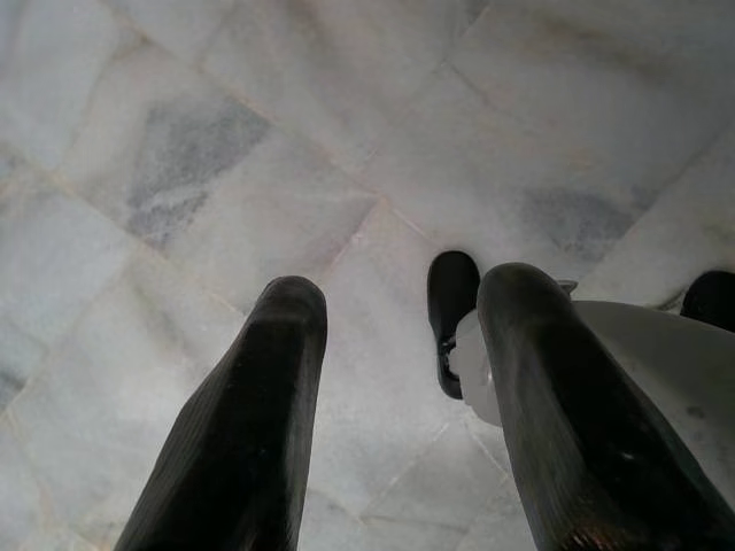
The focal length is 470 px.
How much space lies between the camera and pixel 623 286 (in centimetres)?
61.5

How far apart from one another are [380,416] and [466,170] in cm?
36.1

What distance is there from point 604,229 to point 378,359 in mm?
351

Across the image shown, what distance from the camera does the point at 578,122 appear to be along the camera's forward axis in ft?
1.994

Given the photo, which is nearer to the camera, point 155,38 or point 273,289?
point 273,289

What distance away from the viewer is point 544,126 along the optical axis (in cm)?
61.2

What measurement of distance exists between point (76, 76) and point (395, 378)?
64.3 centimetres

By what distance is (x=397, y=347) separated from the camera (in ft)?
2.137

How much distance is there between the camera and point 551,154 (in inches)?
24.13

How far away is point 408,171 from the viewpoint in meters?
0.634

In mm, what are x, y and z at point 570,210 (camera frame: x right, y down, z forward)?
(263, -86, 615)

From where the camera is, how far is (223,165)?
2.179ft

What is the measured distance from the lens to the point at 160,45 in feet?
2.179

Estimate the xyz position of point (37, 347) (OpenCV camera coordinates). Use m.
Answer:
(-0.524, 0.112, 0.726)

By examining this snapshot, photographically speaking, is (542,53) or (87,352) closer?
(542,53)

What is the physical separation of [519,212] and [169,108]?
516 mm

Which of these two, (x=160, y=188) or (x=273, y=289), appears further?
(x=160, y=188)
